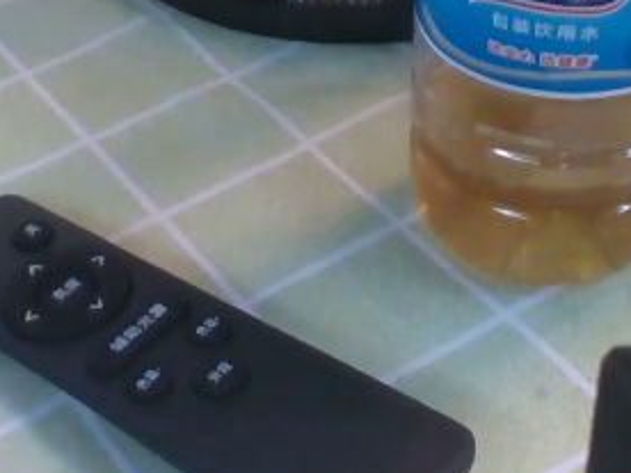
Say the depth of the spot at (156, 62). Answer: About 41.5cm.
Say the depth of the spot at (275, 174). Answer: About 37.6cm.
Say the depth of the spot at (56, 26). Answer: About 43.1cm.
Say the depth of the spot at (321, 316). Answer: About 33.8cm.
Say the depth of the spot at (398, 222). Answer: About 36.1cm.
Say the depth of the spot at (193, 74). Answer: About 41.0cm.
